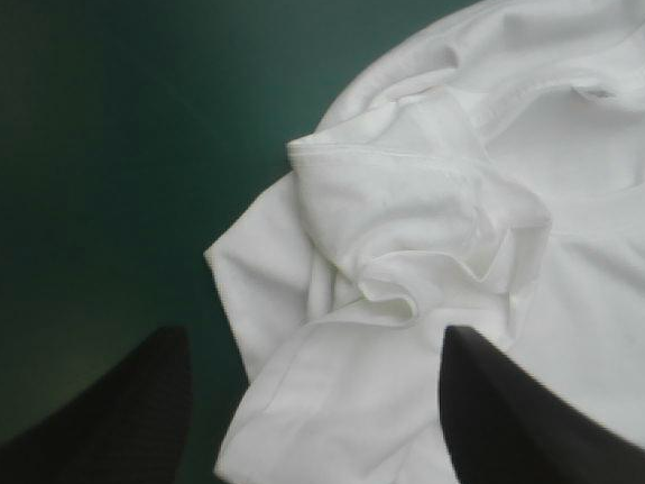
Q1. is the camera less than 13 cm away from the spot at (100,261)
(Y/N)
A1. N

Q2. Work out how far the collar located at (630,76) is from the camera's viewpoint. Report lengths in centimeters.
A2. 30.2

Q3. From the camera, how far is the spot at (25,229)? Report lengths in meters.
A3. 0.308

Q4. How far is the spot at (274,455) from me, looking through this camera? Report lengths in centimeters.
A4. 26.3

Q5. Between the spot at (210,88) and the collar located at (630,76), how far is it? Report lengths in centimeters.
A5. 22.9

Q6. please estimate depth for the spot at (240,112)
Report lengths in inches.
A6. 12.1

